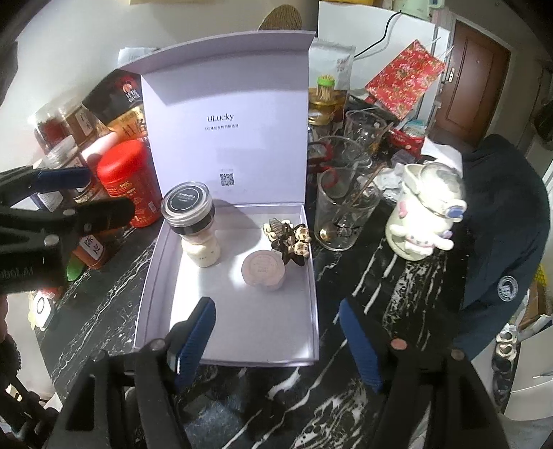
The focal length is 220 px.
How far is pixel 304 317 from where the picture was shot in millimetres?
260

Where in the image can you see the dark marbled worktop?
(351, 399)

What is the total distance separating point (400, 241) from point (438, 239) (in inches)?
2.63

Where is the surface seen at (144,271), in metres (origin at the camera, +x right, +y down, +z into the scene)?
(-0.213, 0.073, 0.302)

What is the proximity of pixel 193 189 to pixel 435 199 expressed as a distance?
28.2 cm

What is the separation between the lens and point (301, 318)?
0.854ft

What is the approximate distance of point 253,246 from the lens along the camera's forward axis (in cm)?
32.5

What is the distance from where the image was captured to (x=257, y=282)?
0.850 ft

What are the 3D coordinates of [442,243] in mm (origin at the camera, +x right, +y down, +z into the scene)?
(211, 23, 221)

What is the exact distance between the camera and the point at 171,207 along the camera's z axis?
0.228 m

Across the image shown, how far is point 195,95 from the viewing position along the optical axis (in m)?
0.217

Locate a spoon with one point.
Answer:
[325,235]

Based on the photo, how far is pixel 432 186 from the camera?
0.676 feet

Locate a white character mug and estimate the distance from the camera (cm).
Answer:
(425, 216), 22.7 cm

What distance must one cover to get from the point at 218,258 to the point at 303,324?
6.07 inches

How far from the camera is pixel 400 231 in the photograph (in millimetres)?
268

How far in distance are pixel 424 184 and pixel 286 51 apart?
0.221m

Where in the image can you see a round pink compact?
(263, 268)

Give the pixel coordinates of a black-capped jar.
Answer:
(193, 223)

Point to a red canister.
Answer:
(130, 183)
